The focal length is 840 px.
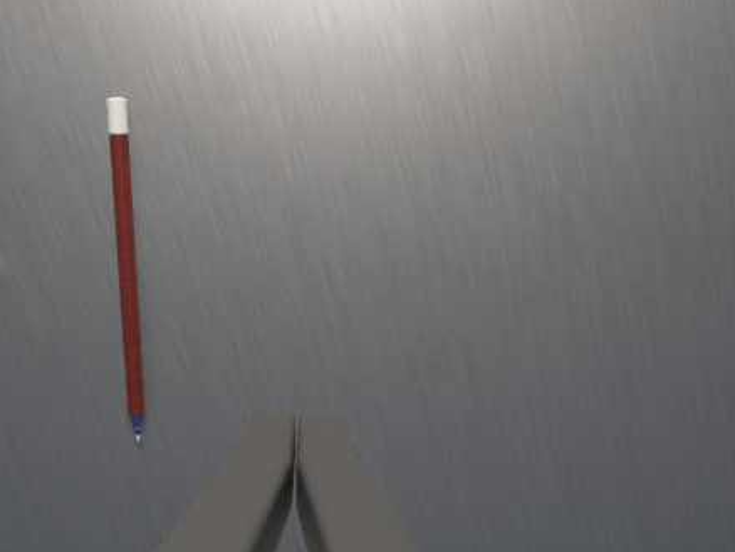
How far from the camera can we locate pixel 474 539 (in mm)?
390

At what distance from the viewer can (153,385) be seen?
0.369 m

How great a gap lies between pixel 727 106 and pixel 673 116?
2.1cm

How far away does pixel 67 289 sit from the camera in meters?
0.359

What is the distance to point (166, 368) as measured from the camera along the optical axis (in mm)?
368

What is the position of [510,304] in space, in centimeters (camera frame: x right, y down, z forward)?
(6.2, 1.3, 37.0)

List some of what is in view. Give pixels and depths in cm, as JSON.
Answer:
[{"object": "pen", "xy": [126, 259], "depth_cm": 35.0}]

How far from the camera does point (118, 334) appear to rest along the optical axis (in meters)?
0.364

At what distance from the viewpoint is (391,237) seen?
36.2 cm

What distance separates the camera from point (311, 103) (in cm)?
35.0

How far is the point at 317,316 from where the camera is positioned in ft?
1.203

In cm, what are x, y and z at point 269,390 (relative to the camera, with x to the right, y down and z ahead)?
(-4.4, 5.1, 37.2)
